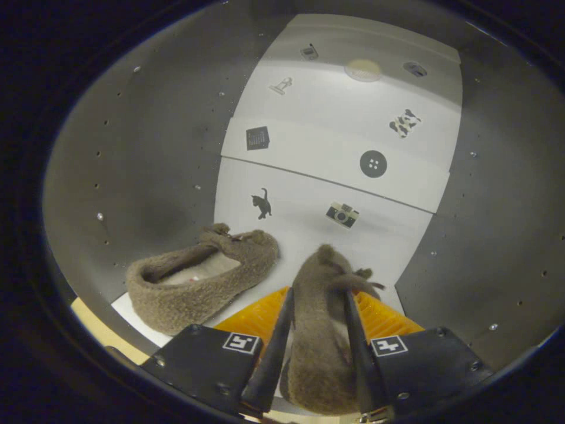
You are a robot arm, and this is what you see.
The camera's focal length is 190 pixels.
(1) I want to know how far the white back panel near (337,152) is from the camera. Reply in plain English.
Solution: It's about 241 mm away.
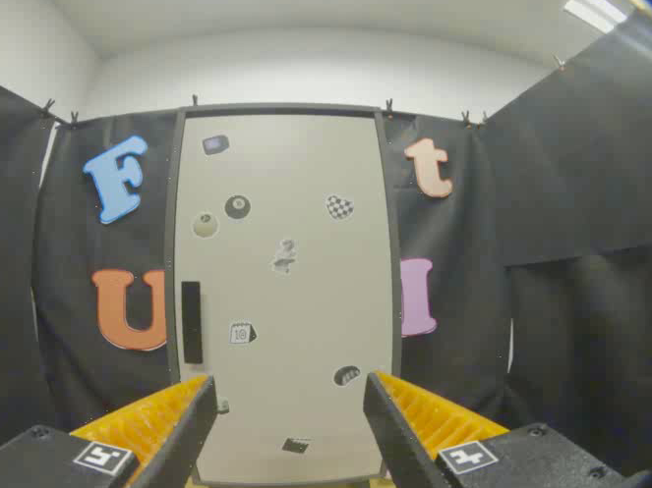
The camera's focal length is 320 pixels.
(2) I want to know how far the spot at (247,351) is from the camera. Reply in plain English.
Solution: It's about 458 mm away.
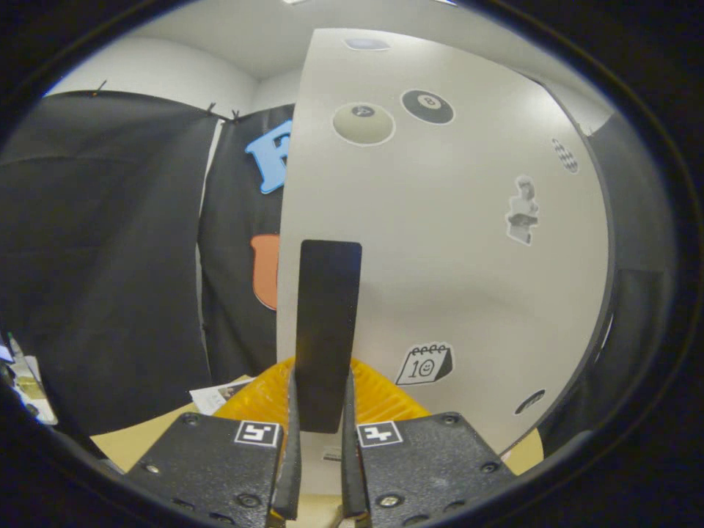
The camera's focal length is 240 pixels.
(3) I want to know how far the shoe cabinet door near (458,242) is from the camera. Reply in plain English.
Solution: It's about 156 mm away.
